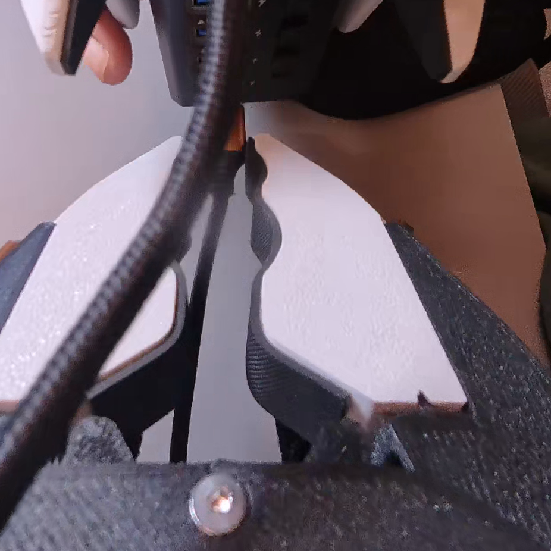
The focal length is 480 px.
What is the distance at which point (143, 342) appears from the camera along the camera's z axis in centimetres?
7.3

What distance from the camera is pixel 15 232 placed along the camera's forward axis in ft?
0.566

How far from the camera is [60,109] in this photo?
7.36 inches

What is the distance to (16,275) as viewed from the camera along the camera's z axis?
0.260 feet

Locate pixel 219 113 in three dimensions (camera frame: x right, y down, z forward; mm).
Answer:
(-8, -21, 59)

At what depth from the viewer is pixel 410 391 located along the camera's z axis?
73 mm

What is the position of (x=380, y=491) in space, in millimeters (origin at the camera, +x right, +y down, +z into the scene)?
(10, 22, 59)

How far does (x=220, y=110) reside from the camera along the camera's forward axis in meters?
0.058

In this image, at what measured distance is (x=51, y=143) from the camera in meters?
0.183

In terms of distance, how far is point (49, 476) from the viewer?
0.055 metres

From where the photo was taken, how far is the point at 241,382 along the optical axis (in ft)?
0.624
